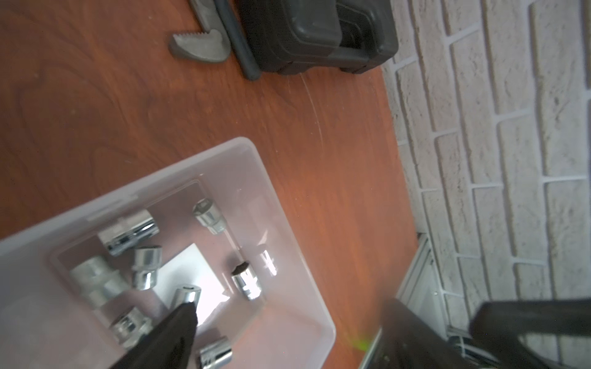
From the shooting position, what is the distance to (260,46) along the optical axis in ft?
0.591

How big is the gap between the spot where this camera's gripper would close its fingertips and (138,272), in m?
0.100

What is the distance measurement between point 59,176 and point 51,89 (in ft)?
0.151

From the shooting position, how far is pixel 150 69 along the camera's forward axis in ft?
0.484

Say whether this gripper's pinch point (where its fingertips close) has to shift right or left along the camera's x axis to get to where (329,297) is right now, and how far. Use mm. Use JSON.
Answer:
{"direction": "right", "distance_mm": 48}

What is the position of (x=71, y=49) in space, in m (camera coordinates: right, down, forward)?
(-0.130, -0.078, 0.122)

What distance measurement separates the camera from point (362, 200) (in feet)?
1.094

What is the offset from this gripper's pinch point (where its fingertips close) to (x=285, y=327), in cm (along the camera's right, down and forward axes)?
(-0.5, 5.1, 6.7)

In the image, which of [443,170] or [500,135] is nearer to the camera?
[500,135]

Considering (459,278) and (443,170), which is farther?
(459,278)

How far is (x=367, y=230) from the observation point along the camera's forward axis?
1.108 ft

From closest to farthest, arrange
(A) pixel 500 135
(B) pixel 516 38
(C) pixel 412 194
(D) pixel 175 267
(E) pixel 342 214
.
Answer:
(D) pixel 175 267
(E) pixel 342 214
(B) pixel 516 38
(A) pixel 500 135
(C) pixel 412 194

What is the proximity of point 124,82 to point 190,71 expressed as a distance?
0.046m

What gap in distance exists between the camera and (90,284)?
117mm

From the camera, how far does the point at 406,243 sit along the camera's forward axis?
0.443 meters

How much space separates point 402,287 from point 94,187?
483 mm

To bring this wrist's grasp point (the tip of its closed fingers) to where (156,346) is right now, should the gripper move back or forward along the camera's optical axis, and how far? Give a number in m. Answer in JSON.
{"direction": "back", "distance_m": 0.029}

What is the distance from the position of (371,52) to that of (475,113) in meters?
0.265

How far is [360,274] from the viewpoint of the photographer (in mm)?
314

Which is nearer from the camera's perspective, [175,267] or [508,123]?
[175,267]

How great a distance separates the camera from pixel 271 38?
0.170m

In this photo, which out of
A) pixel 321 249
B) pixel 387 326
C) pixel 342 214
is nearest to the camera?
pixel 387 326

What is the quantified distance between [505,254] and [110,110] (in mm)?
669

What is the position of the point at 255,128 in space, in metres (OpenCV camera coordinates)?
(-0.035, -0.056, 0.204)

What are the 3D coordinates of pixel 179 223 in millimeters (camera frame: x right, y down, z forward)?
(-82, 23, 151)

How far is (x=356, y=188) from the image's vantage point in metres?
0.324

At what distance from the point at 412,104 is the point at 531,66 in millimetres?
166
